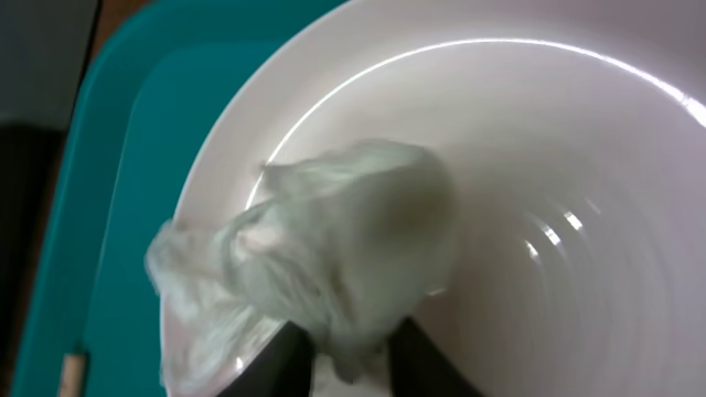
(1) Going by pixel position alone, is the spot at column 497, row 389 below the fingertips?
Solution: Yes.
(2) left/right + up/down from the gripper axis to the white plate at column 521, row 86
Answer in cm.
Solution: To line the gripper up with the white plate at column 521, row 86 in its own frame, it should move 4.9 centimetres to the right and 5.7 centimetres up.
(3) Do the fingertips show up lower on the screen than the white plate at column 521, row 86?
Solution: Yes.
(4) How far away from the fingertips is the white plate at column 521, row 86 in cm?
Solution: From the end effector fingertips to the white plate it is 8.3 centimetres.
